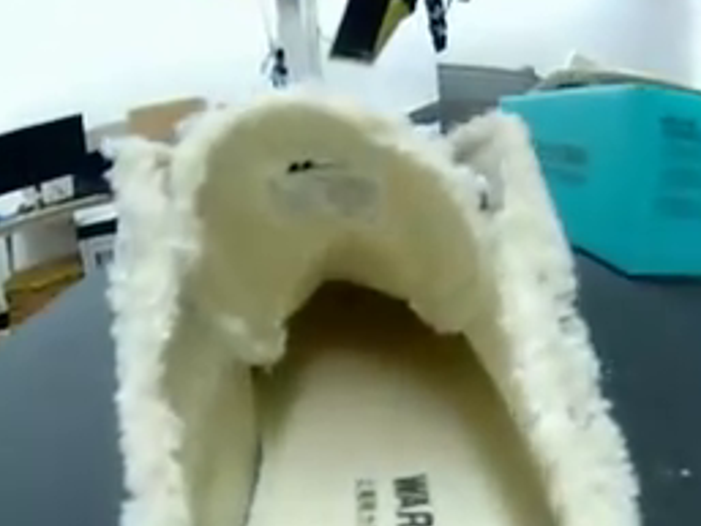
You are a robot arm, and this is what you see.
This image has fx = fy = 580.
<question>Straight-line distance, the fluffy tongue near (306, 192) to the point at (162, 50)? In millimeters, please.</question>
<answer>Around 3369 mm</answer>
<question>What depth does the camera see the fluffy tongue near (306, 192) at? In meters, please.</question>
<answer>Around 0.119 m</answer>
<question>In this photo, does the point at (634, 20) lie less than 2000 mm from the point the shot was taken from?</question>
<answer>No</answer>
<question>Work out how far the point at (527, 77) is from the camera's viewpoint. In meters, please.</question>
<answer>Around 3.144 m</answer>
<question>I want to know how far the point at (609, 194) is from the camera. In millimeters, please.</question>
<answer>Around 407 mm</answer>
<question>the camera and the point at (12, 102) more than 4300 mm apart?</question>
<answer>No</answer>
